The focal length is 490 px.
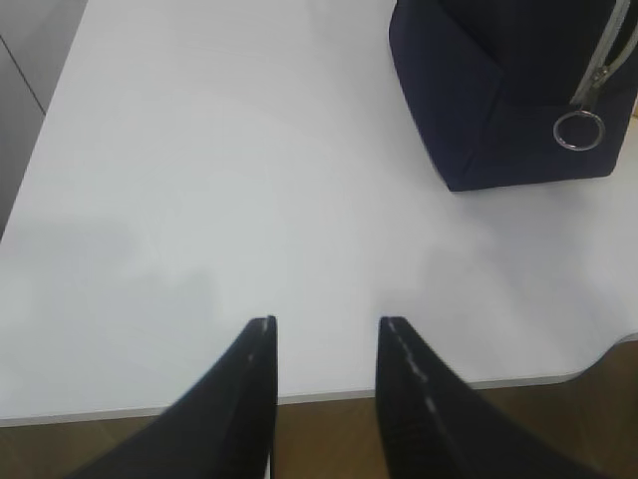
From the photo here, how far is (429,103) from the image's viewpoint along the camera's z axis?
41.5cm

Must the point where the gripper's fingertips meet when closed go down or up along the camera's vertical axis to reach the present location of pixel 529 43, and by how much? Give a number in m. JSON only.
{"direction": "up", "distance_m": 0.141}

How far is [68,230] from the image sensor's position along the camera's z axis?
38.5 centimetres

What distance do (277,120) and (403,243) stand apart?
0.571 ft

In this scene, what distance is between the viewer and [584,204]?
405 mm

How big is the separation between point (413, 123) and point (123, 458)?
1.414 ft

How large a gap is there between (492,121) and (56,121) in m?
0.381

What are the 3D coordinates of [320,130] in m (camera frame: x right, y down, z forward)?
(0.001, -0.086, 0.454)

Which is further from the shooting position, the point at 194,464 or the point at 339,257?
the point at 339,257

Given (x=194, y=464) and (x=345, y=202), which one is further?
(x=345, y=202)

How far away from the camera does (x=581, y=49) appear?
0.304m

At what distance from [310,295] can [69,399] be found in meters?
0.167

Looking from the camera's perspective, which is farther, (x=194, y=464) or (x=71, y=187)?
(x=71, y=187)

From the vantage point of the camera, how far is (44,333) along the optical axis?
33.5 centimetres

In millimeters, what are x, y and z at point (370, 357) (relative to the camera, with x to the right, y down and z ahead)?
(34, 89, 327)

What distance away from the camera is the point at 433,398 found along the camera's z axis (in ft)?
0.267

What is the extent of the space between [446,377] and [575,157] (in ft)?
1.145

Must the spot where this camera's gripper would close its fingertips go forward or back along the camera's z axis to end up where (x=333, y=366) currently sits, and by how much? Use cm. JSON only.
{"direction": "forward", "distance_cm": 20.3}

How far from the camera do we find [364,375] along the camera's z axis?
32.0 centimetres

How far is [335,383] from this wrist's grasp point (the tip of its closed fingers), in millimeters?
209

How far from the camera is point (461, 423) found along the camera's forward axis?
0.243ft

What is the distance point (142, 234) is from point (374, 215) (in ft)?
0.603

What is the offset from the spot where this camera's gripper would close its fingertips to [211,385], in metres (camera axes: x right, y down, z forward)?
(-0.021, -0.004, -0.036)

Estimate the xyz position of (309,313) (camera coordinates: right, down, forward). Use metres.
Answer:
(-0.007, 0.064, 0.345)

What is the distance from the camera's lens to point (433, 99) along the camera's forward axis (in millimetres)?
407
